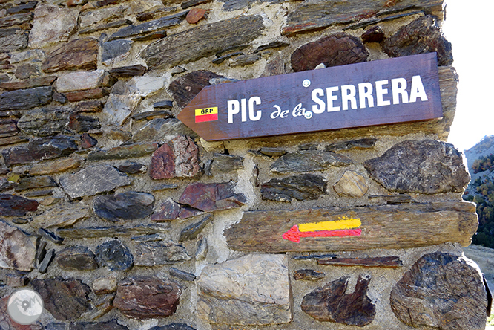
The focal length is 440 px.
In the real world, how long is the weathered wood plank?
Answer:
Roughly 20.8 inches.
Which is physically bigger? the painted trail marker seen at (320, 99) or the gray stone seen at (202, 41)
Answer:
The painted trail marker is physically larger.
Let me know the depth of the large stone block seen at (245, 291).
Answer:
Roughly 37.2 inches from the viewpoint.
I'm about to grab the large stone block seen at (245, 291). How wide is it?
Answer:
Just about 7.7 inches.
